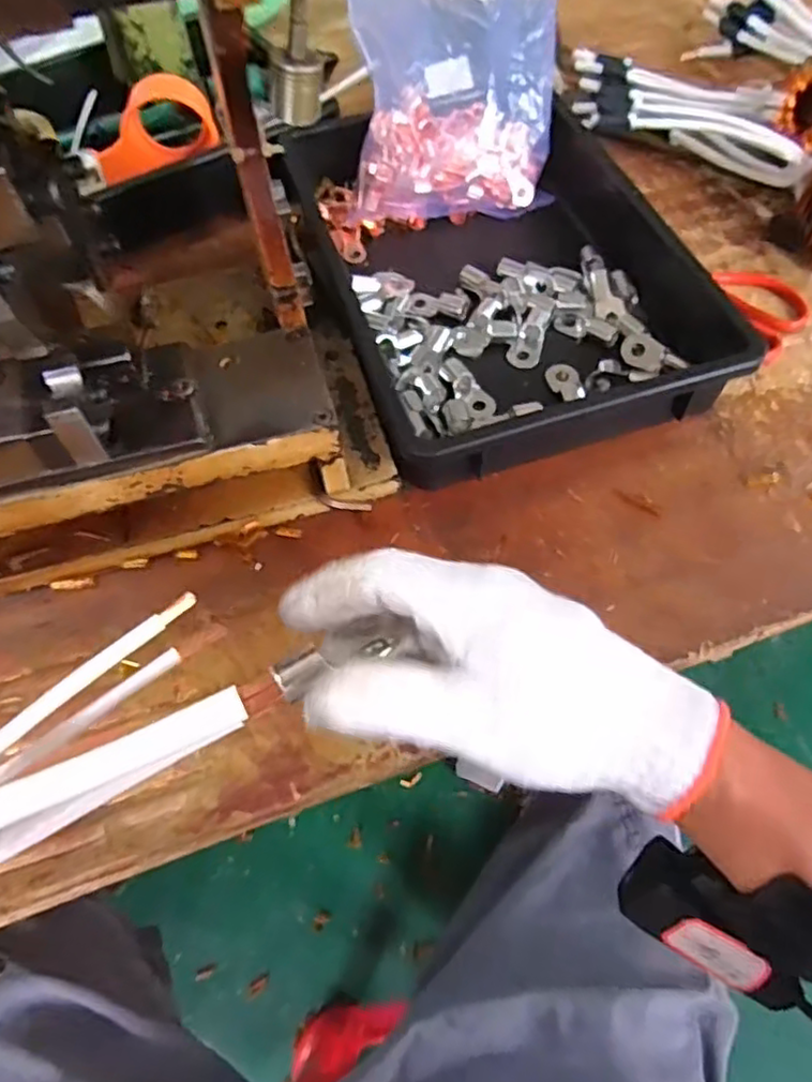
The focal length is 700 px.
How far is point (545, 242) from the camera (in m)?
0.522
